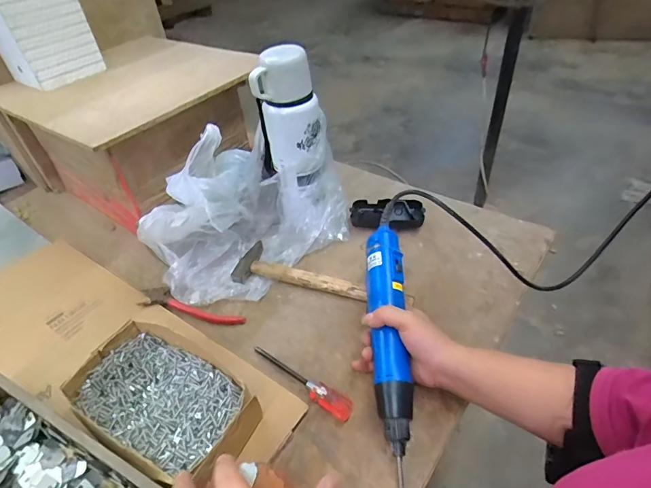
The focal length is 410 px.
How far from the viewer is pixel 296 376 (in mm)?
448

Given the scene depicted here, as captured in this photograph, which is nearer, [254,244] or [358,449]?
[358,449]

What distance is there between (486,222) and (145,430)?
0.520 m

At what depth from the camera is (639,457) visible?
21.8 centimetres

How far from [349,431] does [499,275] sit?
283 millimetres

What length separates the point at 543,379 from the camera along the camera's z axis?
0.363 metres

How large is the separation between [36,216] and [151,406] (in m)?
0.490

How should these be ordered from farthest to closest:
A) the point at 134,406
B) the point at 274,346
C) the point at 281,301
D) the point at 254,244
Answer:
the point at 254,244 > the point at 281,301 > the point at 274,346 > the point at 134,406

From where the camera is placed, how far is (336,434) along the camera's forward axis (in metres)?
0.408

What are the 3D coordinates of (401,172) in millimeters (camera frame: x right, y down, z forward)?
(362, -340, 1934)

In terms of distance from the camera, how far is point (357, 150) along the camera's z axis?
1886mm

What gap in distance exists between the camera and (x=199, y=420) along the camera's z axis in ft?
1.253

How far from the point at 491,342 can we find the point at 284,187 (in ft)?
1.113

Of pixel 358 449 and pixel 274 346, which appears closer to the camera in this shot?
pixel 358 449

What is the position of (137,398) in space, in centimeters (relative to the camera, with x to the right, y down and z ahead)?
(-19.5, 16.1, 42.4)

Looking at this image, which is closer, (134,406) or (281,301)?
(134,406)

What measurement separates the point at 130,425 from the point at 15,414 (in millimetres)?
118

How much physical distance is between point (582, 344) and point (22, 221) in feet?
4.695

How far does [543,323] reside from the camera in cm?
126.5

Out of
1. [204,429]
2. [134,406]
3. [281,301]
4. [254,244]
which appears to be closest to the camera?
[204,429]

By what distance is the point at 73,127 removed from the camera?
50.2cm

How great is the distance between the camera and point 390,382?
1.302ft

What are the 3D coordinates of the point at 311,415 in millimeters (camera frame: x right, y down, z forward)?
(-14, 178, 424)
